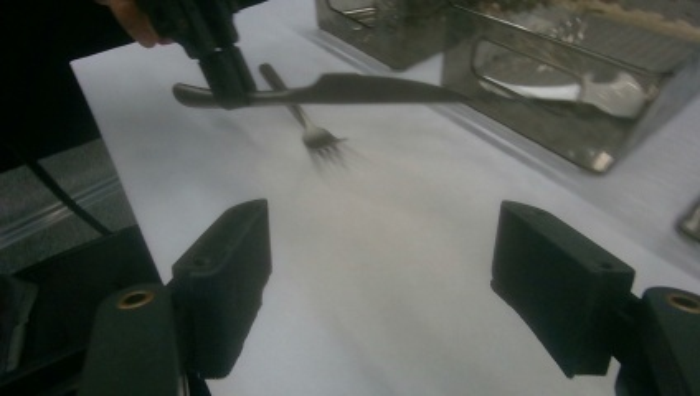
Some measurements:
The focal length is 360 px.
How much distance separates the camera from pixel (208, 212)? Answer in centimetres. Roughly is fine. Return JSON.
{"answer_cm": 25}
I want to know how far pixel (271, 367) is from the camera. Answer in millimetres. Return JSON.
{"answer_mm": 177}
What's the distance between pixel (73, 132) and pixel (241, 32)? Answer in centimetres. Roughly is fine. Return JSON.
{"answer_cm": 114}
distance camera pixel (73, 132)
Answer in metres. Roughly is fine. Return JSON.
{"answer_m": 1.23}
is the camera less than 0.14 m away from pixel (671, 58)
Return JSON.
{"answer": false}
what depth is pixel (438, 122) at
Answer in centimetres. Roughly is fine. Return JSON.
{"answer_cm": 29}
